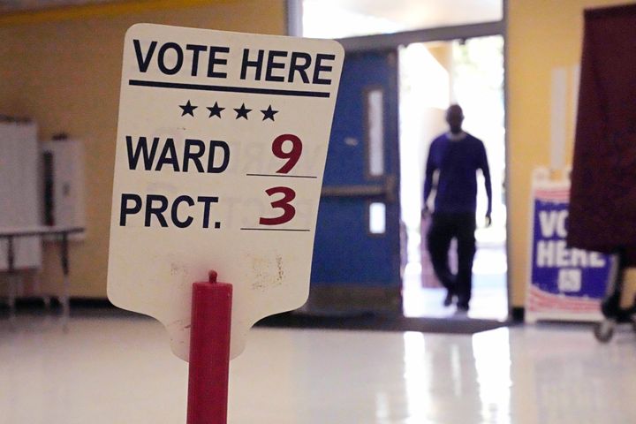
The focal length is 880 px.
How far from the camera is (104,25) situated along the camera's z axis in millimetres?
7273

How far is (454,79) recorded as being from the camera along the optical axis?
491 inches

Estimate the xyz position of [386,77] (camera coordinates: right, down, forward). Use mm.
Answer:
(508, -1000, 6516)

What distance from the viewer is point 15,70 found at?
7680mm

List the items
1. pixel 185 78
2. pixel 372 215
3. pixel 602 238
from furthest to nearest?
1. pixel 372 215
2. pixel 602 238
3. pixel 185 78

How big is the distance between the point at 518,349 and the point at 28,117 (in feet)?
15.7

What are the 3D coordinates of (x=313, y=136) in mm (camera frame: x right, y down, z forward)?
(-9, -133, 1542)

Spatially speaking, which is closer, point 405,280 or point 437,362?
point 437,362

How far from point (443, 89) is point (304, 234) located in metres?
11.1

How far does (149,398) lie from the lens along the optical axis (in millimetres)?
3736

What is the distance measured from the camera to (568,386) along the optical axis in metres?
3.83

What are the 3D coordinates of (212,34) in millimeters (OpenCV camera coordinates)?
(-175, -296, 1458)

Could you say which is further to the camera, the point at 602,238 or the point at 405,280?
the point at 405,280

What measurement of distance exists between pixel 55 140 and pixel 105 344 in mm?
2586

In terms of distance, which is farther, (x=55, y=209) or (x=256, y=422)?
(x=55, y=209)

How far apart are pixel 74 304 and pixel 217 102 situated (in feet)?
21.1

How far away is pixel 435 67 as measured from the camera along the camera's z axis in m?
12.1

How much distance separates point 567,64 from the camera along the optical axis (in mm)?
5809

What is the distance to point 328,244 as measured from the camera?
6.70m

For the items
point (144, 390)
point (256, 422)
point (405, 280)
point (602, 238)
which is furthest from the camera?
point (405, 280)

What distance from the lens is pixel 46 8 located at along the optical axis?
294 inches

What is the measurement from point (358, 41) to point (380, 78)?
319 mm

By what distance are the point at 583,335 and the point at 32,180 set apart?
4567 millimetres
